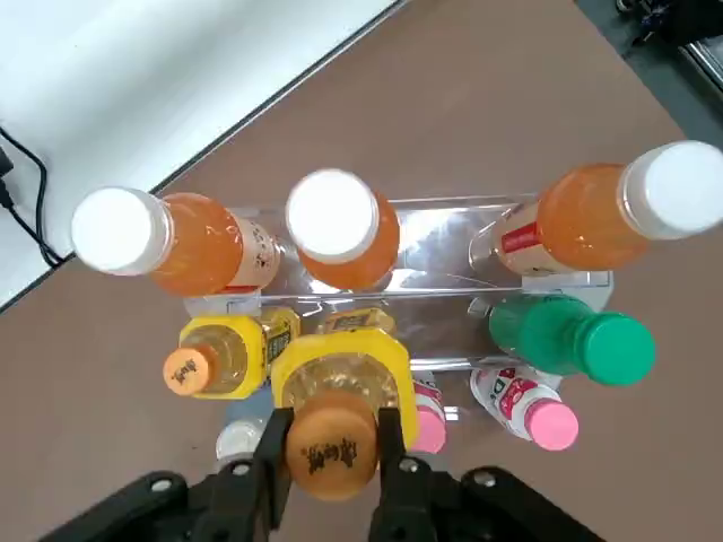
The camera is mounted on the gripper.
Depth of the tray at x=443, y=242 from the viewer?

About 37.2 centimetres from the camera.

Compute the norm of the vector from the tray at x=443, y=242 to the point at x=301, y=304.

About 18.9 centimetres apart.

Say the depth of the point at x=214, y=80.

About 59.5 centimetres from the camera.

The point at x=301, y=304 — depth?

The point at x=301, y=304 sits about 48.7 centimetres away.

